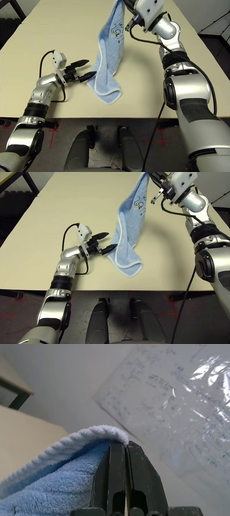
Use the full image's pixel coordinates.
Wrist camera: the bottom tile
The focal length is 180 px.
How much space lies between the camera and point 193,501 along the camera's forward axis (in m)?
1.049

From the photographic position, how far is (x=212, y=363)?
1143 mm

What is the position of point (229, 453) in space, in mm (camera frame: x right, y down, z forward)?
(622, 131, 1035)

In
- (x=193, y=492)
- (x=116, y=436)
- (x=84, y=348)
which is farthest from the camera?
(x=84, y=348)

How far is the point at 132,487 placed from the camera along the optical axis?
8.2cm

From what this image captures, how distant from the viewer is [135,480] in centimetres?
8.5

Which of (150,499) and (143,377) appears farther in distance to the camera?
(143,377)

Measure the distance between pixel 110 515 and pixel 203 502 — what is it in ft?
3.734

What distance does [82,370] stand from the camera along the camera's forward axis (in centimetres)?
142.7

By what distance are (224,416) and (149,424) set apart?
41.9 centimetres

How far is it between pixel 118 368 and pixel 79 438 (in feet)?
4.257

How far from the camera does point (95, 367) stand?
139.5cm

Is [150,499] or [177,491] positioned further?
[177,491]

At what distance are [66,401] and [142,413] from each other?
2.033 feet

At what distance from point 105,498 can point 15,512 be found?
74mm

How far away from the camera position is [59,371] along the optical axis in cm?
149.9

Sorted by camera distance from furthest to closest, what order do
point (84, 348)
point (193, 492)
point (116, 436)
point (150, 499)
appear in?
point (84, 348) > point (193, 492) > point (116, 436) > point (150, 499)

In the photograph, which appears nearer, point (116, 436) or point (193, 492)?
point (116, 436)

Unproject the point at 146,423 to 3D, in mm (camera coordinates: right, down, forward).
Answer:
(203, -38, 1208)

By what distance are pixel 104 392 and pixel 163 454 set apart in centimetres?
59.6

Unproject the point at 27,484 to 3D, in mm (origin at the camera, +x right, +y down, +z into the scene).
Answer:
(-64, 40, 130)

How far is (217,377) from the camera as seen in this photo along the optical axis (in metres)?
1.123

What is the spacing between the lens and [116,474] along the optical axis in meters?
0.089
